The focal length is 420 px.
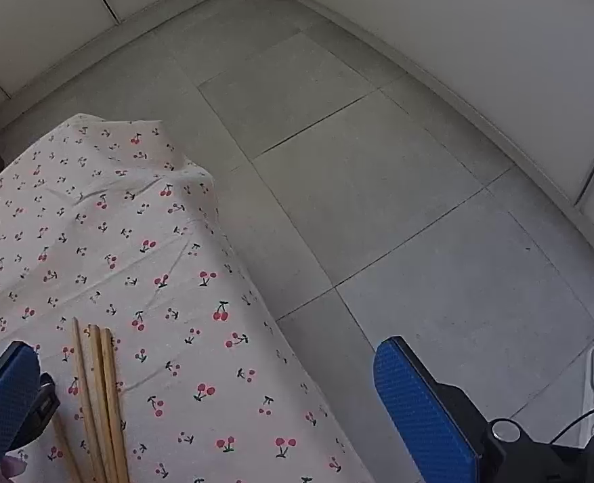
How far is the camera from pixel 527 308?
0.521 metres

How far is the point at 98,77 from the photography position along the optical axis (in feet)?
3.424

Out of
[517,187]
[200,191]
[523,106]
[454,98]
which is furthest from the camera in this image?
[454,98]

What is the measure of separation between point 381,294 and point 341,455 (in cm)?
33.3

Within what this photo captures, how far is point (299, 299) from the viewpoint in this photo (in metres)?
0.603

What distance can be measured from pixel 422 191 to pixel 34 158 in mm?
583

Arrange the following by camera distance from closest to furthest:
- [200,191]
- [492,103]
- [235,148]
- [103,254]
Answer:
1. [103,254]
2. [200,191]
3. [492,103]
4. [235,148]

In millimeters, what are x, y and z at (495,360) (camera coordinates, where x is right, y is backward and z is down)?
(273, -500, 155)

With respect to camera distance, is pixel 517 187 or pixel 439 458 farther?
pixel 517 187

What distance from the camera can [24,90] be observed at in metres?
0.983

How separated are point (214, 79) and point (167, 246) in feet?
2.159

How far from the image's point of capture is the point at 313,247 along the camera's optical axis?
0.638 meters

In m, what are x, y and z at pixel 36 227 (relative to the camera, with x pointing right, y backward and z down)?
(-0.293, -0.407, -0.015)

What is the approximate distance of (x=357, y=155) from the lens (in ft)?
2.325

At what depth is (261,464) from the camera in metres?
0.259

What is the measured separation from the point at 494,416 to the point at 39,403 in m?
0.505

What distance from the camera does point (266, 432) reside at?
0.887 feet

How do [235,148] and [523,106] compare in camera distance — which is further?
[235,148]

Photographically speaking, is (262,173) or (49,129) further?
(49,129)

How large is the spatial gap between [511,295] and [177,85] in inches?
32.99

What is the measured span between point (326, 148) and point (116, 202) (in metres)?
0.421

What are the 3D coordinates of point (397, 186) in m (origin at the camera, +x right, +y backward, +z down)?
(0.166, -0.662, -0.087)

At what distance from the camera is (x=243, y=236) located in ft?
2.210
